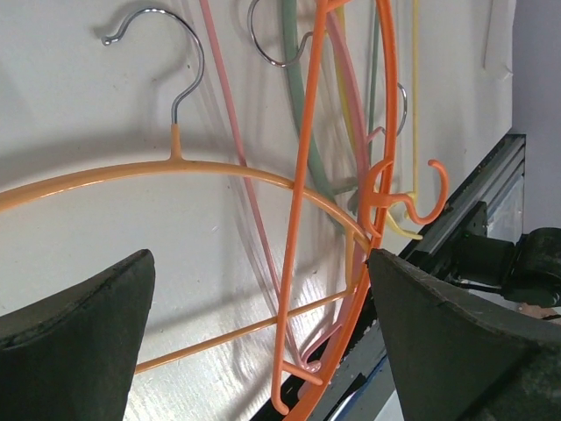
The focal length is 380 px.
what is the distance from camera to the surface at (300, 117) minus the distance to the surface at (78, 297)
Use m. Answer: I'd say 0.190m.
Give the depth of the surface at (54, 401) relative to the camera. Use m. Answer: I'd estimate 0.077m.
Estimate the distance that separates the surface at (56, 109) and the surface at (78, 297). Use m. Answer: They're about 0.118m apart.
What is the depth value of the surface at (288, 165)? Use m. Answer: The depth is 0.286m.
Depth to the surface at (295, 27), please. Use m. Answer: 0.263m from the camera.
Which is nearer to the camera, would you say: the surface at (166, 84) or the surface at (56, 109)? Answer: That would be the surface at (56, 109).
